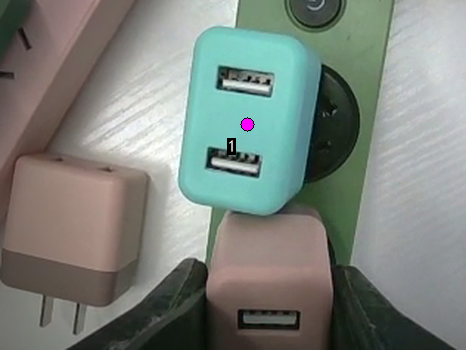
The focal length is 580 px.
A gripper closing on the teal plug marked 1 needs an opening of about 3 centimeters.
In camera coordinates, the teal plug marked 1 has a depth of 13 centimeters.
